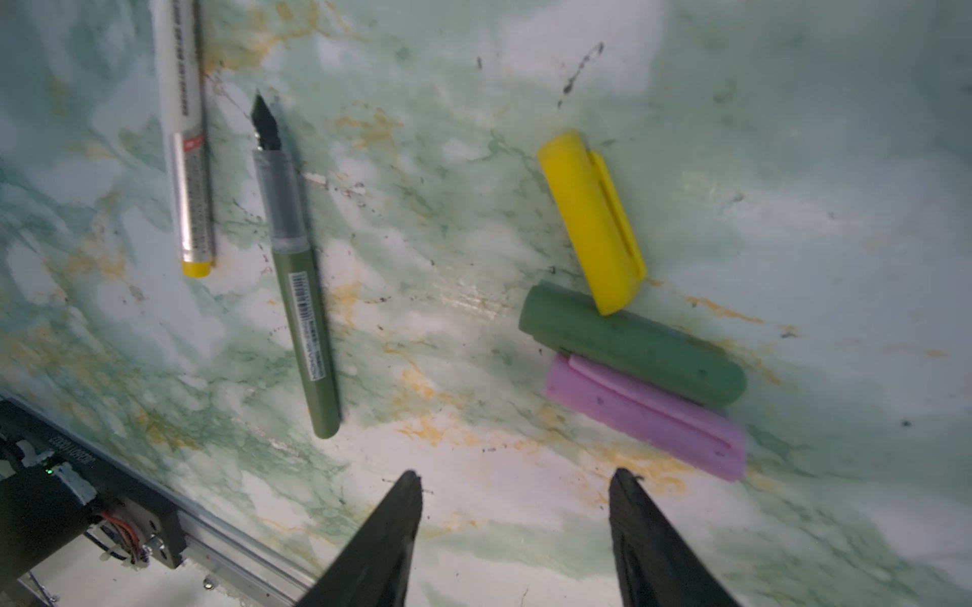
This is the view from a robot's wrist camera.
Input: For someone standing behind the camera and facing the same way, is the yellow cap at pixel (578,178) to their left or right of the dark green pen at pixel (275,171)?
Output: right
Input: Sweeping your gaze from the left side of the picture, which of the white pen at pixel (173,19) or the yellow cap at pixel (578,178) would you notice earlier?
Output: the white pen
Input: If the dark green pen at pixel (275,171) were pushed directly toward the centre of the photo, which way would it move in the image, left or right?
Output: right
